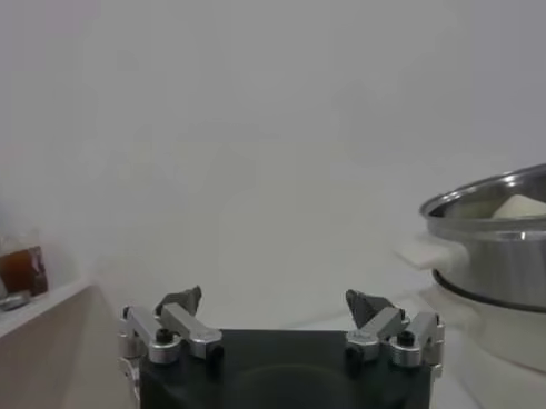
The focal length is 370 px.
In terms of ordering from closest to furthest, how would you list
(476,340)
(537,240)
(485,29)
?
(537,240) < (476,340) < (485,29)

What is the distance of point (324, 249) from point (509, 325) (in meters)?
0.429

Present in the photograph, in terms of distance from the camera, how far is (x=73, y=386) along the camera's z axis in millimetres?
778

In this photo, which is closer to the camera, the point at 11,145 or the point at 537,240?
the point at 537,240

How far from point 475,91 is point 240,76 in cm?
44.1

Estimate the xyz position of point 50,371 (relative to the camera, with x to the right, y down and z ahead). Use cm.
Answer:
(-48.6, 36.4, 77.3)

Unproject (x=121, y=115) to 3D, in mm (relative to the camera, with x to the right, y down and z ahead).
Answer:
(-302, -178, 717)

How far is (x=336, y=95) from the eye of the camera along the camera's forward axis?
699 mm

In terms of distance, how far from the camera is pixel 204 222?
730mm

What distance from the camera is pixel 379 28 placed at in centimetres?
68.7

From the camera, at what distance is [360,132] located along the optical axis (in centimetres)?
70.4

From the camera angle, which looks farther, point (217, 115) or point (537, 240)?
point (217, 115)

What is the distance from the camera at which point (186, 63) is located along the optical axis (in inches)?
27.67

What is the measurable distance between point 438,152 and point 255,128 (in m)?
0.352

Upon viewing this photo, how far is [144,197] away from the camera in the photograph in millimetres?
731

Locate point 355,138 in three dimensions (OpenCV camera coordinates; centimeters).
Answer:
(15.7, -12.6, 70.5)

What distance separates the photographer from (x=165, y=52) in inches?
27.64

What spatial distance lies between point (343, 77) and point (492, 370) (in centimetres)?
53.4

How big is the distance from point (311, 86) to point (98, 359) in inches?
28.36

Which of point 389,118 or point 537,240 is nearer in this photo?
point 537,240

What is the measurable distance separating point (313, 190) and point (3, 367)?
2.540 feet

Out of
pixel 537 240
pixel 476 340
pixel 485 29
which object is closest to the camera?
pixel 537 240

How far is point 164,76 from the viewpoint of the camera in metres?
0.706
